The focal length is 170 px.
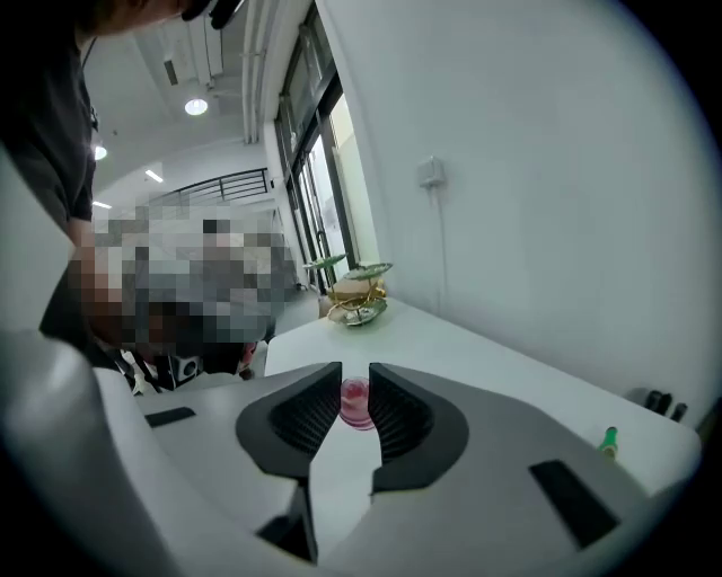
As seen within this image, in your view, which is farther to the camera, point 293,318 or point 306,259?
point 306,259

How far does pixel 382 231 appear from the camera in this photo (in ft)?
2.71

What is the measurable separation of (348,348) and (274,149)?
5.10 metres

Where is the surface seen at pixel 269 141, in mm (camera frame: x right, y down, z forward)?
(-2260, -3696, 3321)

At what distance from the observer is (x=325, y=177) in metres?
1.89

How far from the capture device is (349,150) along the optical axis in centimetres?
137.3

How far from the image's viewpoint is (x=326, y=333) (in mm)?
643

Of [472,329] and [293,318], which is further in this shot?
[293,318]

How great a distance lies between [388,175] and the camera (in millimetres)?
675

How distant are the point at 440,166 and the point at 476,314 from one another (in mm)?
526

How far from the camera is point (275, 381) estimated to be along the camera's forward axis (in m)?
0.07

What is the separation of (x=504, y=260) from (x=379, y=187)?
0.61 m

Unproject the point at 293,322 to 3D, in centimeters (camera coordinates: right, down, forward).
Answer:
(-102.0, 62.7, 263.1)

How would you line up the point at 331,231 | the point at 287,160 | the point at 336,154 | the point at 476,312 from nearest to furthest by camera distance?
the point at 476,312
the point at 336,154
the point at 331,231
the point at 287,160

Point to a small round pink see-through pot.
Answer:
[358,405]

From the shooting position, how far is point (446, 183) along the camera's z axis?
47.5 centimetres

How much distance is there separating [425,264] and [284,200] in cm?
426.0

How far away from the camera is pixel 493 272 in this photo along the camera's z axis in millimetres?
439
